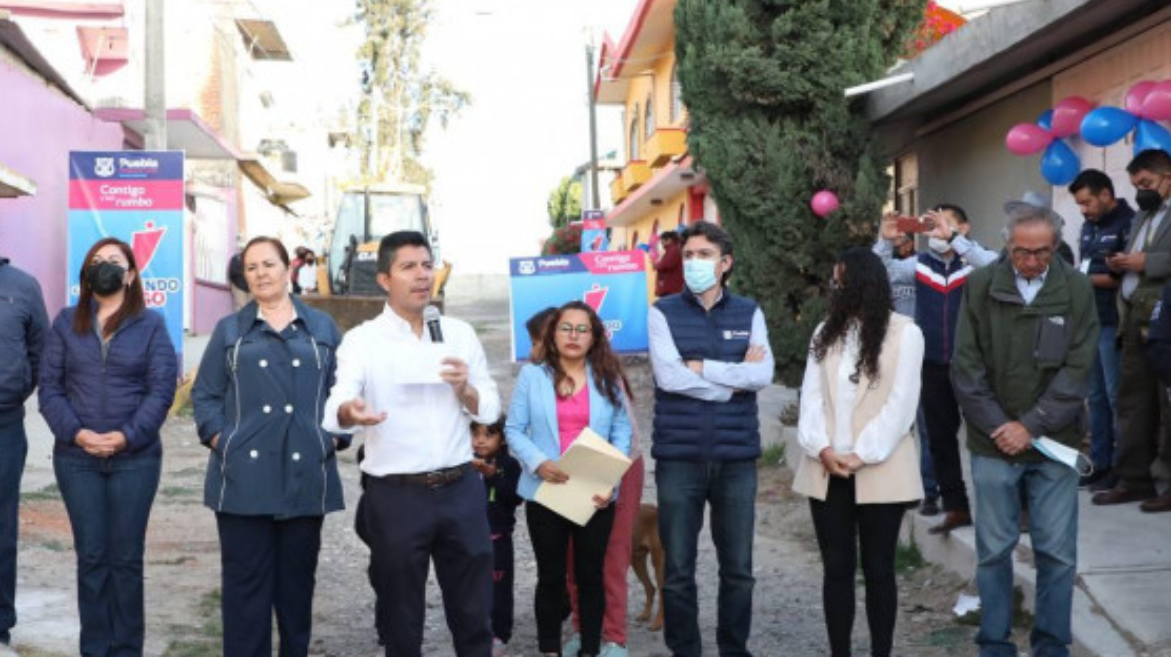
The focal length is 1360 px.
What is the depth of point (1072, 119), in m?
9.56
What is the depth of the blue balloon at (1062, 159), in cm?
962.5
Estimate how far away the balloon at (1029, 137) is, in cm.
991.4
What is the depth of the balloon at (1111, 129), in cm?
863.3
